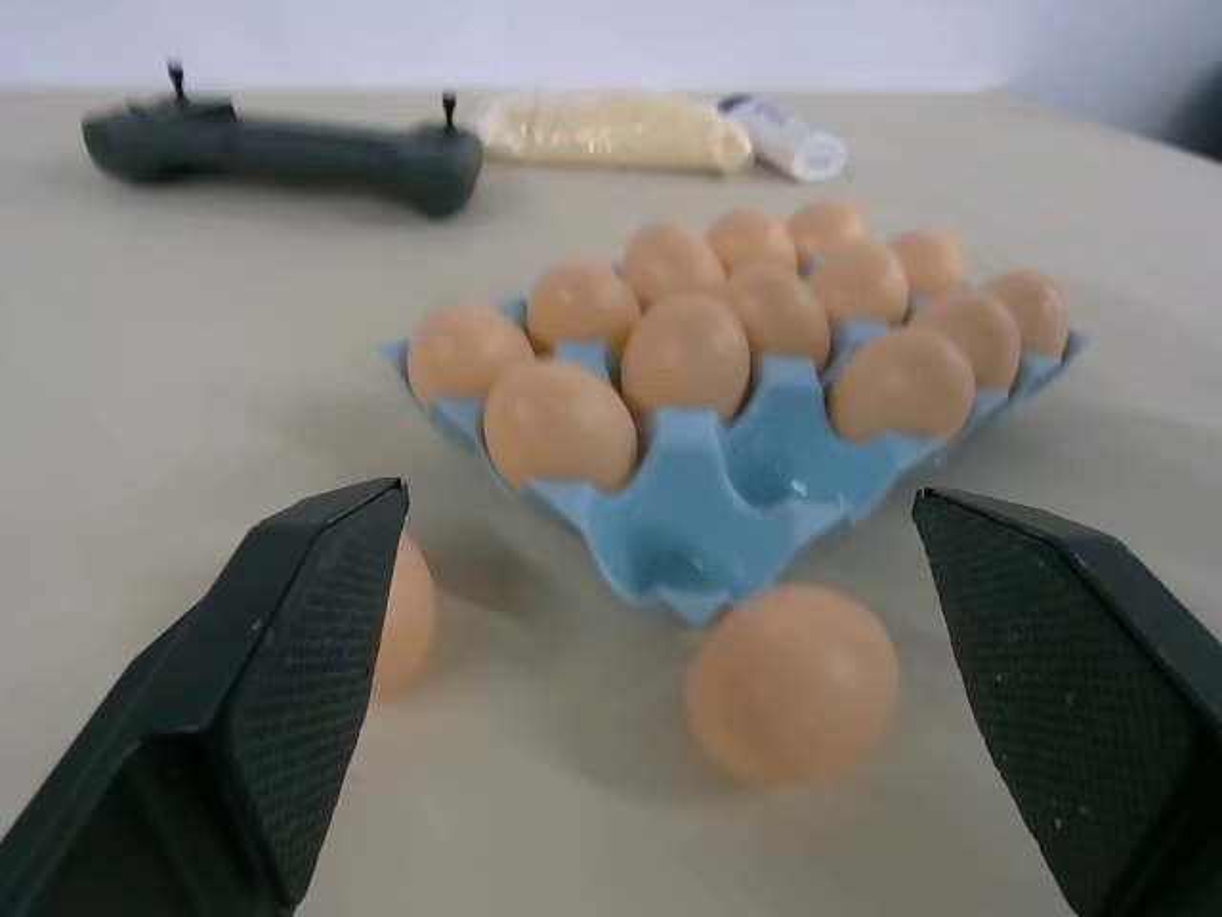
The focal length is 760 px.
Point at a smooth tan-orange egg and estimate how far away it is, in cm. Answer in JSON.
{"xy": [464, 344], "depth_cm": 23.0}
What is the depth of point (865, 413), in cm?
23.0
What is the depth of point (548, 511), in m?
0.203
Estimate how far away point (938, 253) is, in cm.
29.6
